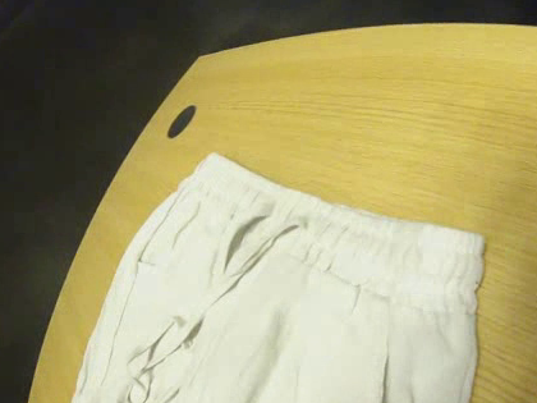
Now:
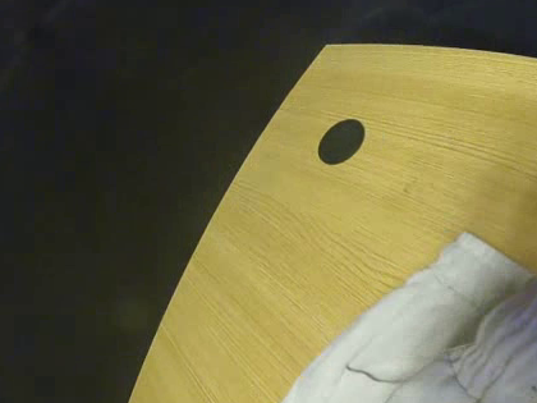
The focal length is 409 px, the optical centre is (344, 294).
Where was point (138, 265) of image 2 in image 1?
[48, 231]
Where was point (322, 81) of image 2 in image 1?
[187, 84]
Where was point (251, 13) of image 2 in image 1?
[132, 38]
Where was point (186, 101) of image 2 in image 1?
[83, 106]
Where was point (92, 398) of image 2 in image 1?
[12, 348]
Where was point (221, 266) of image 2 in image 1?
[103, 227]
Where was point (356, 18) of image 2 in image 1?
[219, 35]
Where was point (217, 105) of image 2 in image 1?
[107, 108]
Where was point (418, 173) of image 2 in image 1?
[214, 130]
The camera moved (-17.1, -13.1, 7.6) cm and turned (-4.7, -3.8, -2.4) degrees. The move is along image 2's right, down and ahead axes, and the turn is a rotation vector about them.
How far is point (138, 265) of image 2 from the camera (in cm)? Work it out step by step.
Same point in image 1: (48, 231)
Lens distortion: too large to triangulate
Estimated depth: about 45.4 cm
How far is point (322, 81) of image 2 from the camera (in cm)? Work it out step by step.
Same point in image 1: (187, 84)
Lens distortion: too large to triangulate
Estimated depth: about 44.5 cm
